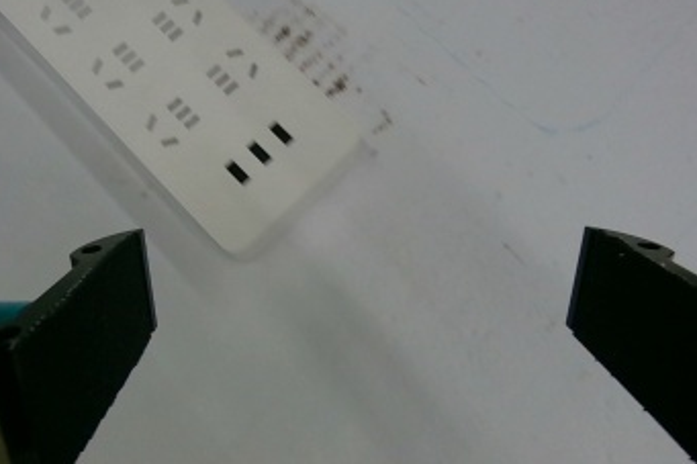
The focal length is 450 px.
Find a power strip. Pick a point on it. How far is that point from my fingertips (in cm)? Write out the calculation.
Where the fingertips would meet: pixel (347, 244), depth ≈ 11.2 cm
Power strip: pixel (242, 140), depth ≈ 21.0 cm
Ahead = object depth - fingertip depth = 21.0 - 11.2 = 9.8 cm
Right of the fingertips ≈ -4.2 cm
Down from the fingertips ≈ -4.3 cm
Total distance = sqrt(ahead^2 + right^2 + down^2) = sqrt(9.8^2 + (-4.2)^2 + (-4.3)^2) = 11.5 cm
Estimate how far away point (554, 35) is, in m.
0.259
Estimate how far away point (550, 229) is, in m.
0.232
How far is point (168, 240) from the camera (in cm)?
22.8
